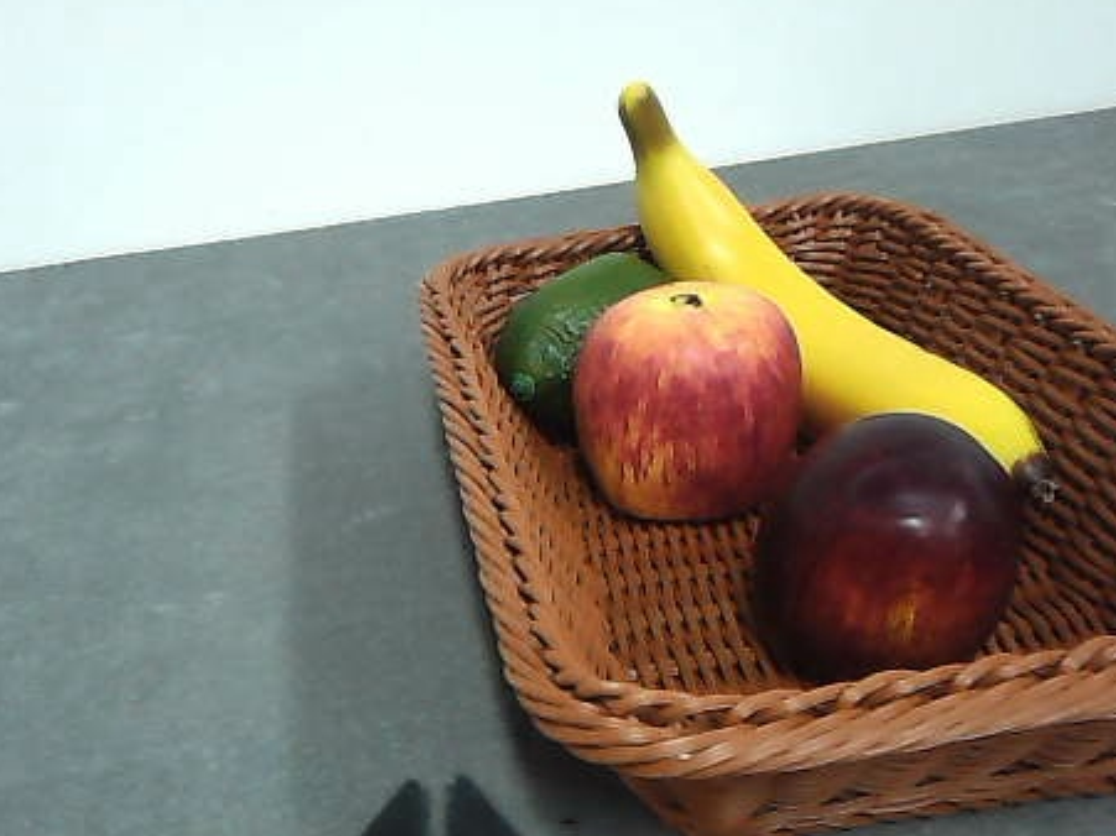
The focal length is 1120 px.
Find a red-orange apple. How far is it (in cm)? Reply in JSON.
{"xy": [686, 374], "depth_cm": 32.1}
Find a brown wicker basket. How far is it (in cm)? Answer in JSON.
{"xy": [637, 664], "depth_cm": 30.5}
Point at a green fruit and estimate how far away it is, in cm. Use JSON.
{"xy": [550, 320], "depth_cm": 38.7}
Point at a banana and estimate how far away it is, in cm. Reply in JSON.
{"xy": [703, 233], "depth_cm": 39.8}
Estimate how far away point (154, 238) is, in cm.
70.1
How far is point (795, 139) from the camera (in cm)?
72.0
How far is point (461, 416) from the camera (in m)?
0.329
